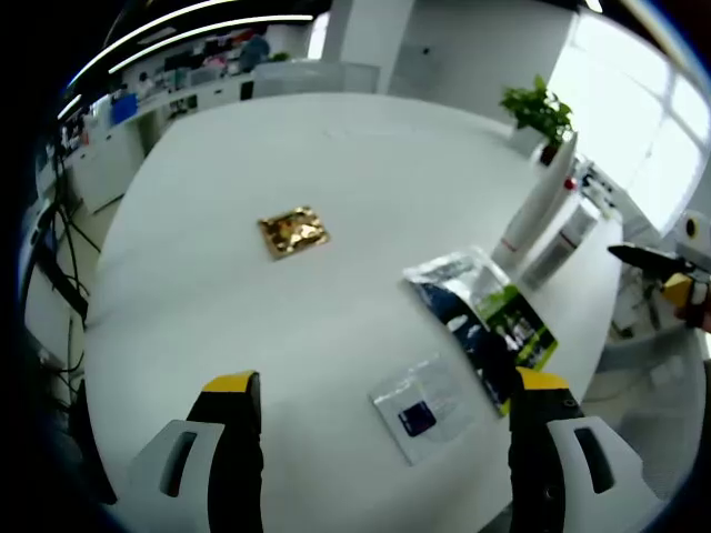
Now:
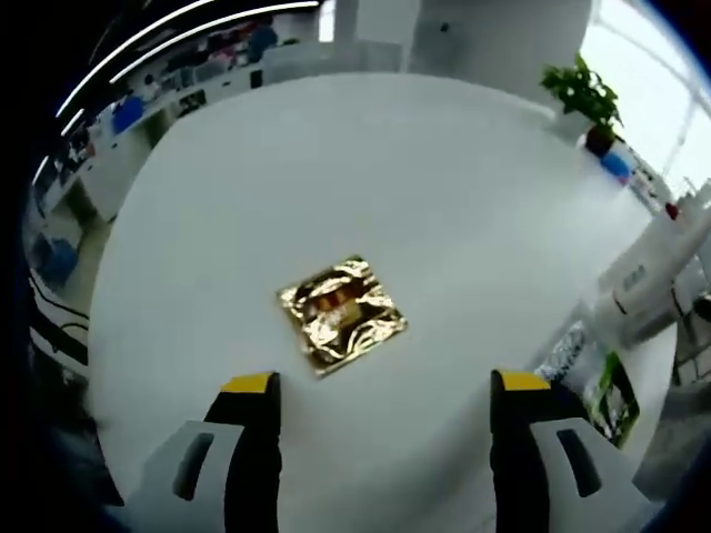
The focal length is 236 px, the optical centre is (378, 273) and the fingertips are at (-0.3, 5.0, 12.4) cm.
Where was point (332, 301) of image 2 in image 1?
[288, 225]
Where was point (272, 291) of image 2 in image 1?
[254, 220]
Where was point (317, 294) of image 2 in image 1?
[281, 222]
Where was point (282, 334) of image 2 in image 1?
[257, 240]
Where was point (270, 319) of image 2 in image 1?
[250, 234]
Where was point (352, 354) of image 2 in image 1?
[296, 249]
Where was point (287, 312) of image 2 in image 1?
[261, 230]
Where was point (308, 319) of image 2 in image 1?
[273, 233]
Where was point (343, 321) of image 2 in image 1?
[293, 234]
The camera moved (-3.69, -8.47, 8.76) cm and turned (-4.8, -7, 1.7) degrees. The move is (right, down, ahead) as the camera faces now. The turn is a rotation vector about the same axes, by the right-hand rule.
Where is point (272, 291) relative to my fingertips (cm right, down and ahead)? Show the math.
Match in image 1: (254, 220)
Lens distortion: too large to triangulate
Depth by eye ≈ 14.7 cm
Right of the camera ≈ -7.1 cm
Down from the camera ≈ 1.2 cm
Offset = (right, down, depth) − fingertips = (-7.1, 1.2, 14.7) − (-0.3, 5.0, 12.4) = (-6.8, -3.8, 2.3) cm
Would the fingertips close on that exact spot? no
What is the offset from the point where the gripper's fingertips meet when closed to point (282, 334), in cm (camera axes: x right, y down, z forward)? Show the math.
Match in image 1: (257, 240)
Lens distortion: too large to triangulate
Depth by eye ≈ 13.2 cm
Right of the camera ≈ -5.8 cm
Down from the camera ≈ 3.7 cm
Offset = (right, down, depth) − fingertips = (-5.8, 3.7, 13.2) − (-0.3, 5.0, 12.4) = (-5.5, -1.3, 0.8) cm
Would the fingertips close on that exact spot? no
